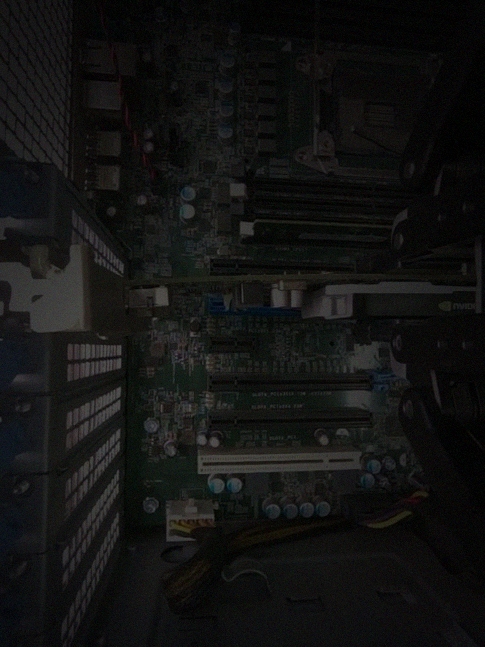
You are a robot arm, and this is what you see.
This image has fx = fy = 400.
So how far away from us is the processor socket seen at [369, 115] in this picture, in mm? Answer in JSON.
{"result_mm": 232}
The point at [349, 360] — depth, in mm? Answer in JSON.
{"result_mm": 225}
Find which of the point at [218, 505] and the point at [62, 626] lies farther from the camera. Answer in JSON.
{"result": "point at [218, 505]"}
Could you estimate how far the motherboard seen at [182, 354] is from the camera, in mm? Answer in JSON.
{"result_mm": 215}
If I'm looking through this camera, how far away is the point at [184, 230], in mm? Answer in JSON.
{"result_mm": 219}
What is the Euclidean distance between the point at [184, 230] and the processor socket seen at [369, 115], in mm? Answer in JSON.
{"result_mm": 129}
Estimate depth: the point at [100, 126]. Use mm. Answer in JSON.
{"result_mm": 203}
